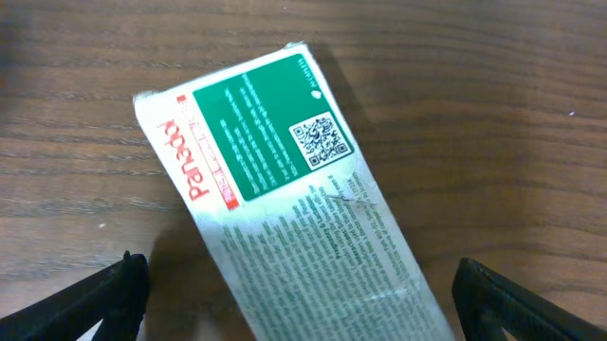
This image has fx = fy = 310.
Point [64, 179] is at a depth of 0.102 m.
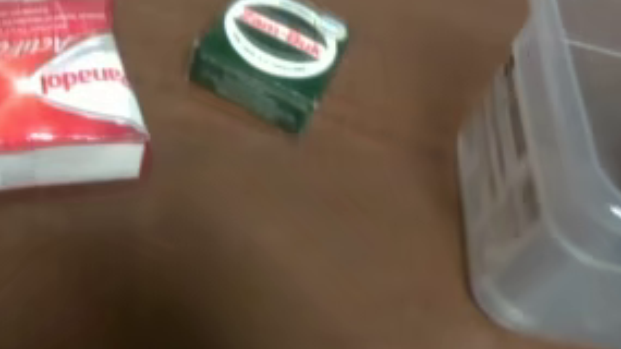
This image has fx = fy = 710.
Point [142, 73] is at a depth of 0.332 m.
